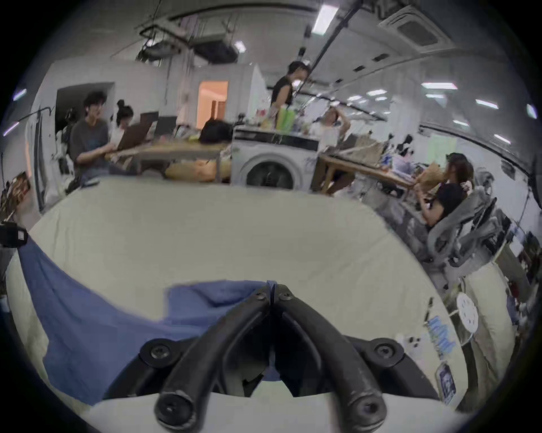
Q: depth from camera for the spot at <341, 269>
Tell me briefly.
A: The depth is 16.1 inches.
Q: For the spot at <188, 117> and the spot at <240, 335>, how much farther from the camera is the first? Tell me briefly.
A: 182.2 inches farther.
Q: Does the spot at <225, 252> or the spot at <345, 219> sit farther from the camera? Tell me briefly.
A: The spot at <345, 219> is deeper.
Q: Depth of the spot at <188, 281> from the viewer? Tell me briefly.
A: That's 12.4 inches.
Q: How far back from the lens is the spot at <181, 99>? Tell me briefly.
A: Its depth is about 157.4 inches.
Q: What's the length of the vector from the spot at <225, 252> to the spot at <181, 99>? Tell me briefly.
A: 246.1 inches
